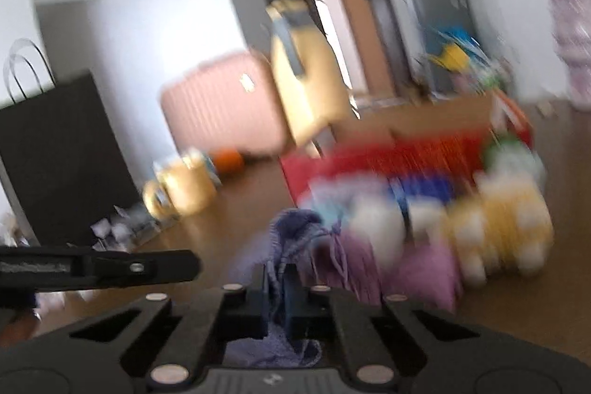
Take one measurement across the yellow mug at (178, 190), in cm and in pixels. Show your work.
Actual size ≈ 13.1 cm
Edge pixels: (145, 206), (210, 176)
Size in pixels = √((210 − 145)² + (206 − 176)²) = 72 px
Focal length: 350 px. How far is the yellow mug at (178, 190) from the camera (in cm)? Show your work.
Distance from the camera = focal length × actual size ÷ size in pixels = 350 × 13.1 ÷ 72 = 63.7 cm
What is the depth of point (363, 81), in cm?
494.2
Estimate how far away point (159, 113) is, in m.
3.50
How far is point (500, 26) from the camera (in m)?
1.66
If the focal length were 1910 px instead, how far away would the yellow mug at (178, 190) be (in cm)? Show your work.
Distance from the camera = focal length × actual size ÷ size in pixels = 1910 × 13.1 ÷ 72 = 347.5 cm
